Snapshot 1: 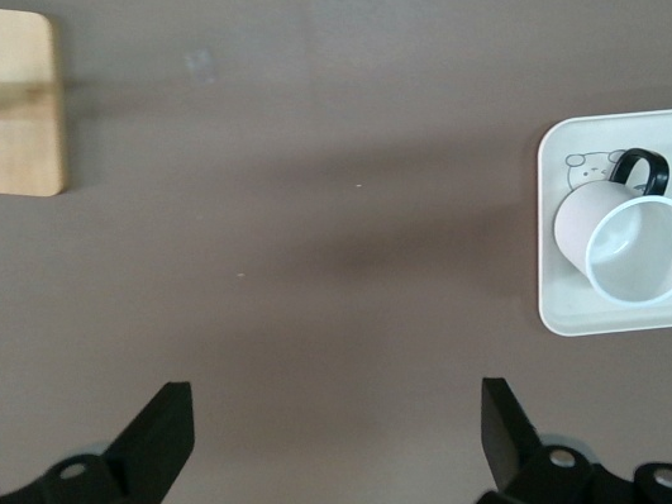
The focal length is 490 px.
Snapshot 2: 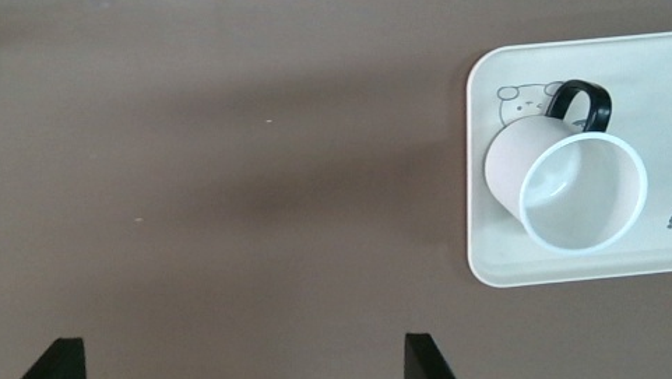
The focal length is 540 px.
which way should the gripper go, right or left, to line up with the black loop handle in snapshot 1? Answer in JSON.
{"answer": "right"}
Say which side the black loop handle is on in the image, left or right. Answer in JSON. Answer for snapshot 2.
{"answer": "right"}
